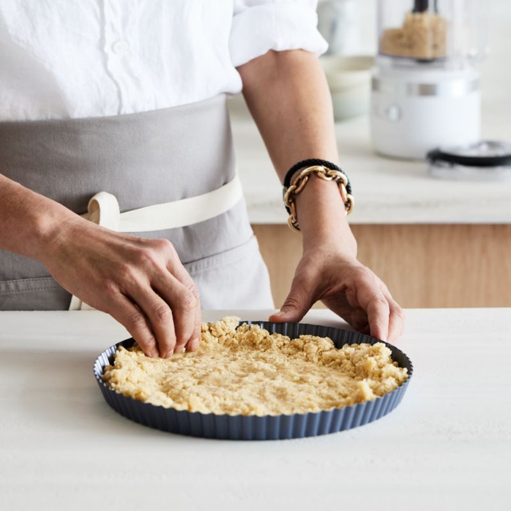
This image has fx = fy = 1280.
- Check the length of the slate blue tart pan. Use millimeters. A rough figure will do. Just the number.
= 218
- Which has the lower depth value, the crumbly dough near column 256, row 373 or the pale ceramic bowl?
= crumbly dough
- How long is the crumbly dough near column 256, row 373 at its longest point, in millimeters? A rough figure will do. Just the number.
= 239
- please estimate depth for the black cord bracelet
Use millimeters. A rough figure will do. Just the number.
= 1295
